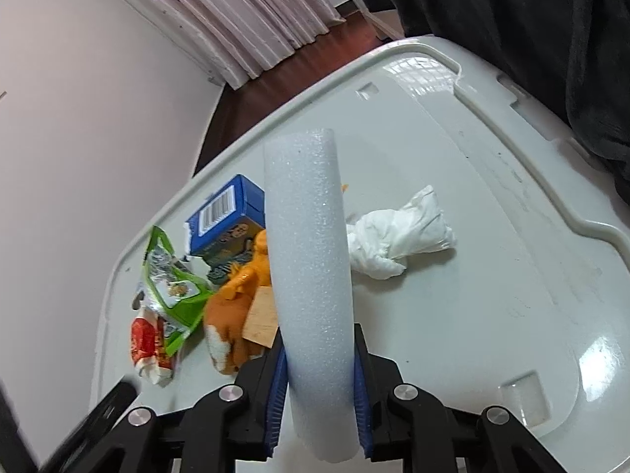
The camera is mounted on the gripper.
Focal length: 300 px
Can you estimate how wide the white foam tube located at (309,266) actually is, in centimetres?
About 2.6 cm

What's the length of the vector from the white foam tube located at (309,266) to the tabletop located at (539,266), in centimetres?
About 11.9 cm

Work out which of the tabletop located at (539,266) and the white foam tube located at (309,266) is closer to the camera.
The white foam tube

